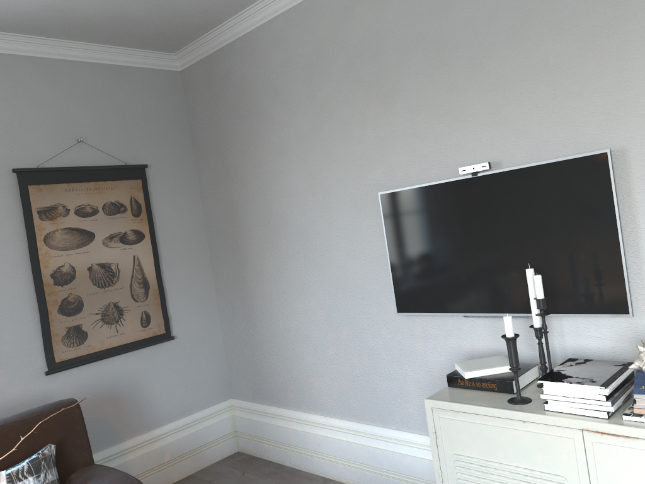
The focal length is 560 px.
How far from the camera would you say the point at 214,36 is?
3.45 m

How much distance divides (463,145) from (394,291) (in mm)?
777

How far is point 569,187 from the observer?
82.6 inches

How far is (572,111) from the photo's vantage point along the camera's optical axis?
2094 millimetres

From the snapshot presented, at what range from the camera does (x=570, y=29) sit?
2.06 metres

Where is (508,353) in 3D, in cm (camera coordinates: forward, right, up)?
(192, 64, -40)

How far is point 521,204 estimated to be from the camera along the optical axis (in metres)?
2.24

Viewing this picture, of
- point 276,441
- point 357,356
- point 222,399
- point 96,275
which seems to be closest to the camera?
point 357,356

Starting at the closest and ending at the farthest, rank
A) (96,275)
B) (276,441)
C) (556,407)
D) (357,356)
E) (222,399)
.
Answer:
(556,407) < (357,356) < (96,275) < (276,441) < (222,399)

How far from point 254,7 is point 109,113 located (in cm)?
112

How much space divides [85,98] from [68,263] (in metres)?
1.01

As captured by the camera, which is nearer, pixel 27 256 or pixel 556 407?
pixel 556 407

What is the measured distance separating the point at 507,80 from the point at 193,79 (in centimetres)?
225

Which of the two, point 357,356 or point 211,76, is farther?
point 211,76

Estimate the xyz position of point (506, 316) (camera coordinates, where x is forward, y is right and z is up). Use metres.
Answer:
(1.93, 0.64, -0.27)

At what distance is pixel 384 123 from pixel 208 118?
147cm

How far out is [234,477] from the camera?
136 inches

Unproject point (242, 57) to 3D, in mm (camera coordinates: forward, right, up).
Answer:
(3379, -486, 1097)

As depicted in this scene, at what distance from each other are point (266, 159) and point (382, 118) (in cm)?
90

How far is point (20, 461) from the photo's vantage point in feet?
7.81

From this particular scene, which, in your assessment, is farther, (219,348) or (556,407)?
(219,348)

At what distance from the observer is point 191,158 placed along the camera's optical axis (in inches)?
152

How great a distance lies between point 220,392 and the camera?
151 inches
